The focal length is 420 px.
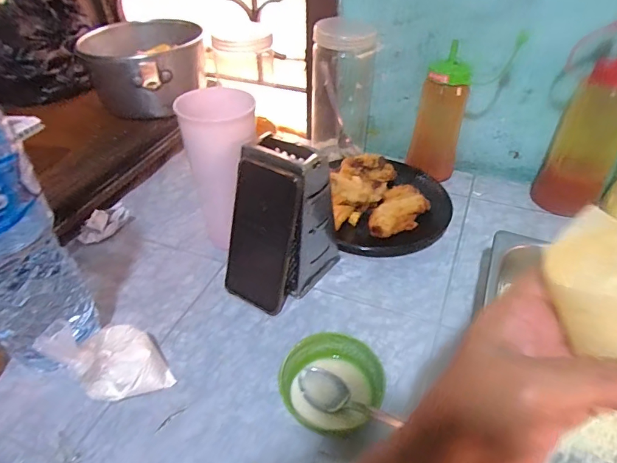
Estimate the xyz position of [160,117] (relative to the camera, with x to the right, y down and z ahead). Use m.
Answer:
(-0.242, -0.187, 0.689)

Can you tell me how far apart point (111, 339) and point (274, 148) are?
26.2cm

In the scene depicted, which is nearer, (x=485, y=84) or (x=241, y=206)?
(x=241, y=206)

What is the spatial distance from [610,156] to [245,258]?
1.655 feet

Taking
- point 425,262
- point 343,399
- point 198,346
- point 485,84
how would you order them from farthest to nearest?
1. point 485,84
2. point 425,262
3. point 198,346
4. point 343,399

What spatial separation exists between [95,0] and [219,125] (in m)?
0.56

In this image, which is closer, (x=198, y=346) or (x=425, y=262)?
(x=198, y=346)

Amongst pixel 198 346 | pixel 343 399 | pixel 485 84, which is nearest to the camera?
pixel 343 399

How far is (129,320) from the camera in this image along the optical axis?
47.9 cm

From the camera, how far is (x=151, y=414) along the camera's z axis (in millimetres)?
395

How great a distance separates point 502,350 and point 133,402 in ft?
1.15

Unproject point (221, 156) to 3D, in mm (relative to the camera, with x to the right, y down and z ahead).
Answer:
(-98, -85, 477)

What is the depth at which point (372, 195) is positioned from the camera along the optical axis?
1.982ft

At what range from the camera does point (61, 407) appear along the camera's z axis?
398 mm

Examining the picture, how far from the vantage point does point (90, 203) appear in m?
0.60

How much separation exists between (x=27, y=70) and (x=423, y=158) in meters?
0.65

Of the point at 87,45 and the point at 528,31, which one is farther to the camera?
the point at 87,45

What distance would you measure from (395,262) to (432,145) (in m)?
0.22

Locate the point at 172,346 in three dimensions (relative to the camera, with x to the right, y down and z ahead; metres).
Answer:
(-0.147, 0.124, 0.454)

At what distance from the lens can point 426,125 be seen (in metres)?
0.65

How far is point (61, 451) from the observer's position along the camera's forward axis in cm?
37.1

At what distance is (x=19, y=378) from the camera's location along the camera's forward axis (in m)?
0.42

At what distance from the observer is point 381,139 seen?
0.74 m
